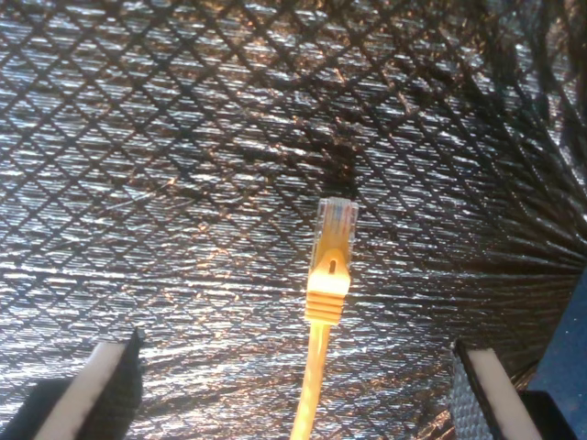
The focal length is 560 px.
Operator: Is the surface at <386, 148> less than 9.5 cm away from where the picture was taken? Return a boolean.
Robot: false
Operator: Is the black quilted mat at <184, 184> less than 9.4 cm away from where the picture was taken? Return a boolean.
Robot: false
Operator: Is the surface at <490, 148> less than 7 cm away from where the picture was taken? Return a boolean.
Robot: false
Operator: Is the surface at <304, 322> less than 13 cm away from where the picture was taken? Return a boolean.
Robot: false
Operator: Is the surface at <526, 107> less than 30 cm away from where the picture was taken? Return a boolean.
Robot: true
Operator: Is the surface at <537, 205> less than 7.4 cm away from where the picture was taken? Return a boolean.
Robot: false
